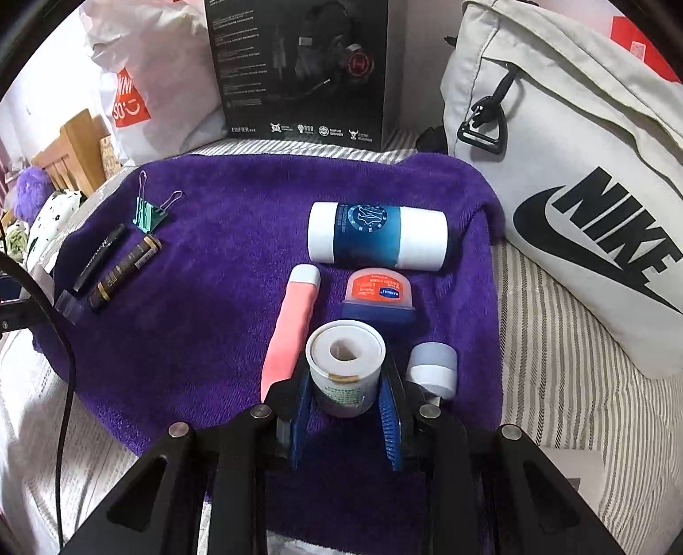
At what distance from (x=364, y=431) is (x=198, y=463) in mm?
72

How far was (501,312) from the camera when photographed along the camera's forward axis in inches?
5.79

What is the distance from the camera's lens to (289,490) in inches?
3.49

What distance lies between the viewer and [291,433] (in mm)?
70

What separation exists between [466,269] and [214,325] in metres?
0.14

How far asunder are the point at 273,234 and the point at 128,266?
4.69 inches

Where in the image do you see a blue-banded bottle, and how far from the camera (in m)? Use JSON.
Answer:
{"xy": [378, 237], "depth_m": 0.139}

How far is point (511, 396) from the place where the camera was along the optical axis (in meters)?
0.11

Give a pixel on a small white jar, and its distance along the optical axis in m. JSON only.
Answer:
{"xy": [345, 366], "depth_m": 0.094}

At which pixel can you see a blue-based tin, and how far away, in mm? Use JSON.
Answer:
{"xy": [379, 295], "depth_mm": 127}

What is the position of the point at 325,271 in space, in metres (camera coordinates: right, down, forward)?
(-0.009, -0.004, 0.162)

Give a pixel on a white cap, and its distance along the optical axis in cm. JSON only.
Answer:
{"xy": [432, 366], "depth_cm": 10.2}

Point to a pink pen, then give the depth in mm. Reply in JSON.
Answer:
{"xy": [291, 326], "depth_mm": 127}

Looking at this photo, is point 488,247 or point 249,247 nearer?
point 488,247

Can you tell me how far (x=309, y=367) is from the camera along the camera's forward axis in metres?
0.10

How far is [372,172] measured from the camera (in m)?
0.18

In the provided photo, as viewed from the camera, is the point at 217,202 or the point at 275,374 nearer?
the point at 275,374

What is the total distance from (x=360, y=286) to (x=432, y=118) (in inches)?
10.76

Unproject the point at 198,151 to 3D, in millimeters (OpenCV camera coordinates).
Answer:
(-195, -173, 307)

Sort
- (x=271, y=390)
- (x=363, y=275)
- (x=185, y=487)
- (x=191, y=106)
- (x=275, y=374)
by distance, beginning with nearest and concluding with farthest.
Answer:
(x=185, y=487) → (x=271, y=390) → (x=275, y=374) → (x=363, y=275) → (x=191, y=106)

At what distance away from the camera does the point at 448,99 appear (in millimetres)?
169

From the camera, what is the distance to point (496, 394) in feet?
0.28
